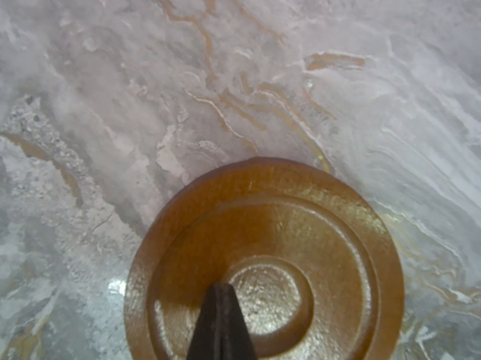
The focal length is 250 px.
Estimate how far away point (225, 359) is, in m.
0.061
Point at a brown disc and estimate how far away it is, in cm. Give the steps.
Pixel: (267, 227)
Opposite edges: (130, 269), (401, 269)
Size in the image = 401 - 130 = 271 px
Physical size: about 10.9 cm
Depth = focal length * physical size / size in the image = 250 * 10.9 / 271 = 10.1 cm
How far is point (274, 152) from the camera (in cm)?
10.1
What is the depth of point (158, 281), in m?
0.094
